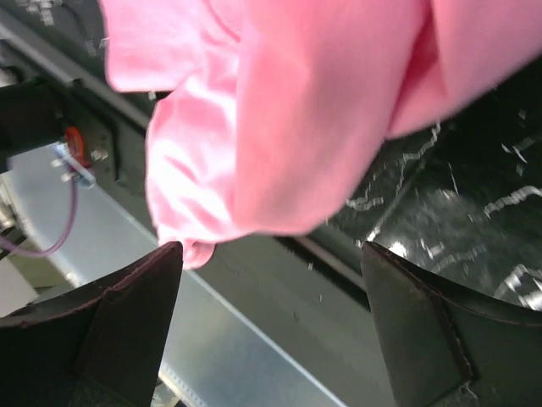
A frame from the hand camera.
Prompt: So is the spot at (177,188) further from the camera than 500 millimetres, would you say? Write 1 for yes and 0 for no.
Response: 0

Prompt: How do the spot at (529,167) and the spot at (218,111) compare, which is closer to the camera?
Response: the spot at (529,167)

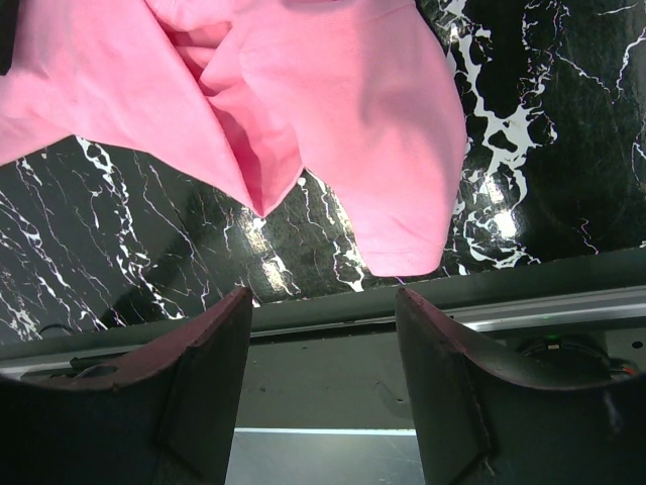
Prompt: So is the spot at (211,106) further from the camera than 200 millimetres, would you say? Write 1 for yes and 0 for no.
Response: 1

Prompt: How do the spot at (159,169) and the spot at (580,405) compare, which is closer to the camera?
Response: the spot at (580,405)

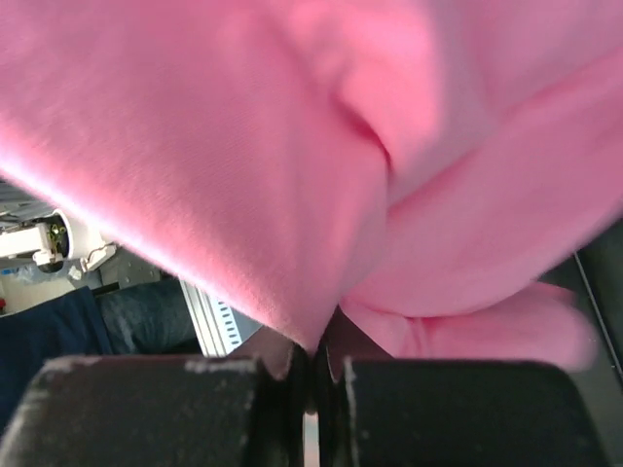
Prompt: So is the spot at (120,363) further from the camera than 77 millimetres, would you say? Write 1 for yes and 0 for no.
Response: 0

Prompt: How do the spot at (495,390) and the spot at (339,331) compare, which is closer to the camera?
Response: the spot at (495,390)

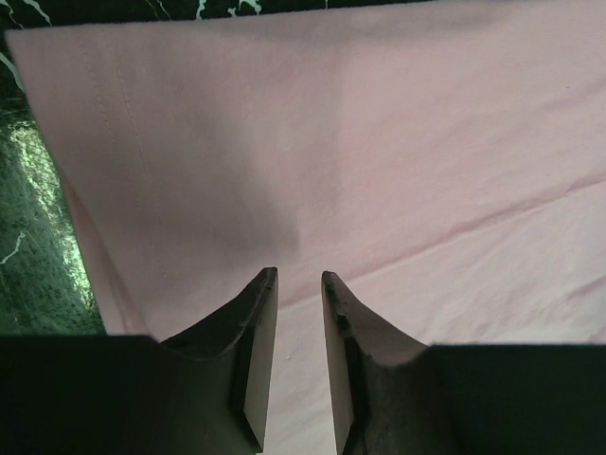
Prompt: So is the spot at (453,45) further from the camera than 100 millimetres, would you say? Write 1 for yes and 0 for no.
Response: 1

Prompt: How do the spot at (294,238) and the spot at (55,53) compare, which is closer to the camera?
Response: the spot at (55,53)

